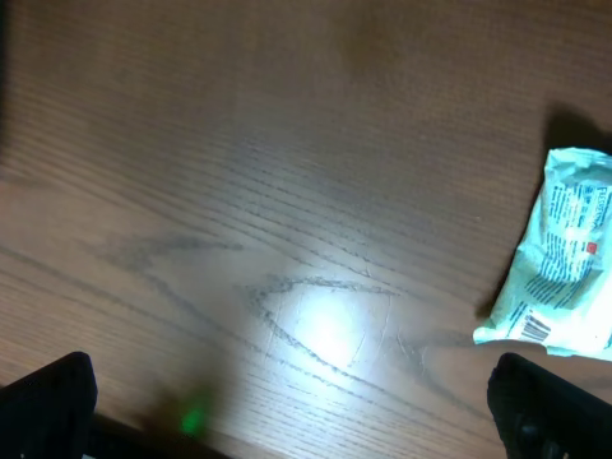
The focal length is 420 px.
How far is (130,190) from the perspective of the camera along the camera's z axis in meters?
0.28

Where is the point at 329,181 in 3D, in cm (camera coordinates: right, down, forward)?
(1.4, -3.0, 26.0)

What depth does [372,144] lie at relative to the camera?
0.25m

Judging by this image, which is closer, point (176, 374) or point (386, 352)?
point (386, 352)

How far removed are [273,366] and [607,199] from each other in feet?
0.76

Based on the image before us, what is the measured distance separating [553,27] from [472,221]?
0.11m

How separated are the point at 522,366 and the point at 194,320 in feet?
0.85

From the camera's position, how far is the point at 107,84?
0.26 m

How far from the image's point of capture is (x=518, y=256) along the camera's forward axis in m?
0.25

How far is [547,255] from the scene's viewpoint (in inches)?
9.31

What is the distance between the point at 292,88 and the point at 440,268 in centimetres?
14.4

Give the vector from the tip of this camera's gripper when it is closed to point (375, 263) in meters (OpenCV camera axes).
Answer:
(0.050, -0.012, 0.177)

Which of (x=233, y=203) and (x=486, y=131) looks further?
(x=233, y=203)

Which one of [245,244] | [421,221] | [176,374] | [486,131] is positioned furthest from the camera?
[176,374]

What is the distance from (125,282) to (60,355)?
101 mm

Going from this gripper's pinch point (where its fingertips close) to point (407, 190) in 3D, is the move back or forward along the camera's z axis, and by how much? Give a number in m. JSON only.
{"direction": "forward", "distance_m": 0.160}

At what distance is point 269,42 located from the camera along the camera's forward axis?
241mm

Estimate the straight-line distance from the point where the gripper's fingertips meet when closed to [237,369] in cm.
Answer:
23.4

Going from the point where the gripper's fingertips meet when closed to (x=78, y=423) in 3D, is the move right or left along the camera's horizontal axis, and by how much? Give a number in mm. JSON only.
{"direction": "left", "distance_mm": 45}

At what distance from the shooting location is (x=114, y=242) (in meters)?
0.30

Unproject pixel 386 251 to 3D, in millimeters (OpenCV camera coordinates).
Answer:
(51, 14, 268)

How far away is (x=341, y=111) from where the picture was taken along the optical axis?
247 millimetres

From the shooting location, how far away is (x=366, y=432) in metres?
0.31

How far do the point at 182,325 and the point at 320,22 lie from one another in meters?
0.23

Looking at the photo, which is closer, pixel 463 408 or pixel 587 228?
pixel 587 228

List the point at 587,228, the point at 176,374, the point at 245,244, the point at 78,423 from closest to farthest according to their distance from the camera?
1. the point at 78,423
2. the point at 587,228
3. the point at 245,244
4. the point at 176,374

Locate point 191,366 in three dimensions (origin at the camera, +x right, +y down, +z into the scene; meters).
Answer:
(-0.089, 0.107, 0.319)
